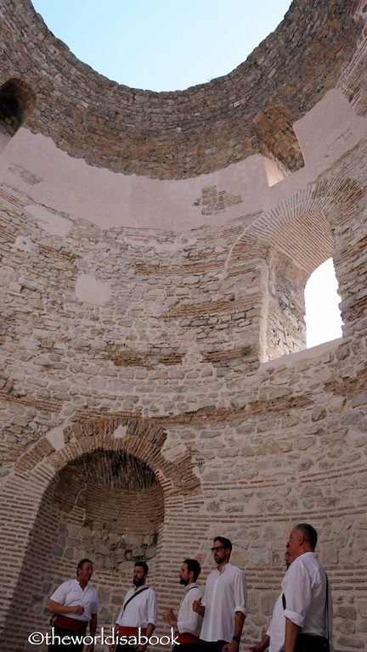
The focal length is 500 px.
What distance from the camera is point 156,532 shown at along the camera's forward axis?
644cm

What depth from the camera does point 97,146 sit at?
938 cm

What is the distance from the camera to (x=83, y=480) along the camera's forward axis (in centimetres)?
660

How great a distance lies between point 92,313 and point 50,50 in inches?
216

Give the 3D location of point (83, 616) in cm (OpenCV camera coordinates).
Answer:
(-88, 256, 441)

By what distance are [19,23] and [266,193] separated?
5.51 meters

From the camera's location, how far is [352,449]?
16.3 feet

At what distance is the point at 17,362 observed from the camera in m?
6.63

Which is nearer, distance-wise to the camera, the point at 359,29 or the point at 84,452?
the point at 84,452

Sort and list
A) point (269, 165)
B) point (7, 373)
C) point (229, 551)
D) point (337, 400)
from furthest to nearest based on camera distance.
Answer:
point (269, 165), point (7, 373), point (337, 400), point (229, 551)

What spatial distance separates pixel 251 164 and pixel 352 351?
4.57 meters

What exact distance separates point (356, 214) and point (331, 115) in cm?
222

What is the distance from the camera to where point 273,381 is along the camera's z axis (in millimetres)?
6070

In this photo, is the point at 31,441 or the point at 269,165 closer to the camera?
the point at 31,441

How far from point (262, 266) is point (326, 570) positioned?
4.20 m

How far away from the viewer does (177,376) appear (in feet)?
22.3

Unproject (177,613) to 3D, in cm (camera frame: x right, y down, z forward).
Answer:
(-6, 293, 511)

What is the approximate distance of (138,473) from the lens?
652 cm

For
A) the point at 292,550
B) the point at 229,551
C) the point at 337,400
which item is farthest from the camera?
the point at 337,400

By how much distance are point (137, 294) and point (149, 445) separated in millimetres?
2472

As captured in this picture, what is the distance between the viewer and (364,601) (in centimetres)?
420

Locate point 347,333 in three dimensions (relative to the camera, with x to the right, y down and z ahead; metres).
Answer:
(1.85, 0.08, 5.66)

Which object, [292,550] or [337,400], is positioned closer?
[292,550]
